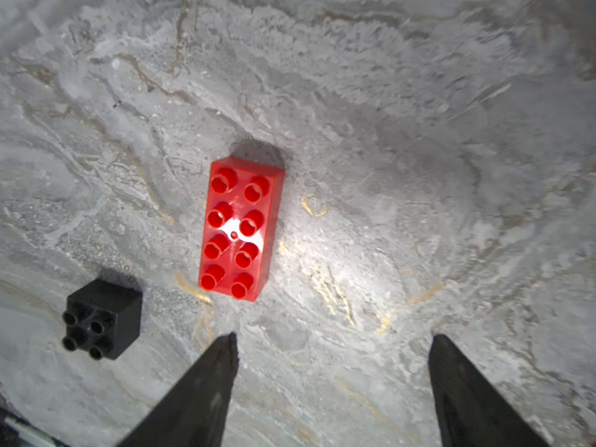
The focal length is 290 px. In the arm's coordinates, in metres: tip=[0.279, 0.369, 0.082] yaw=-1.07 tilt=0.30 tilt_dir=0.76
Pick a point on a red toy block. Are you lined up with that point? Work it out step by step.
Red toy block: pixel (246, 184)
Going straight down, the gripper lands at: (345, 262)
Gap right in the picture: about -0.047 m
Gap up in the picture: about 0.044 m
Picture right, in the arm's axes = (cos(yaw), sin(yaw)) = (cos(-1.07), sin(-1.07)) = (0.480, -0.877)
Picture up, in the arm's axes = (-sin(yaw), cos(yaw)) = (0.877, 0.480)
Move = gap right * picture right + gap up * picture up = -0.047 * (0.480, -0.877) + 0.044 * (0.877, 0.480) = (0.016, 0.062) m
Goal = tip + move = (0.279, 0.369) + (0.016, 0.062) = (0.295, 0.431) m
Length of the move = sqrt(0.016^2 + 0.062^2) = 0.064 m
Lined up (within 0.02 m)? 0.064 >= 0.02, so no
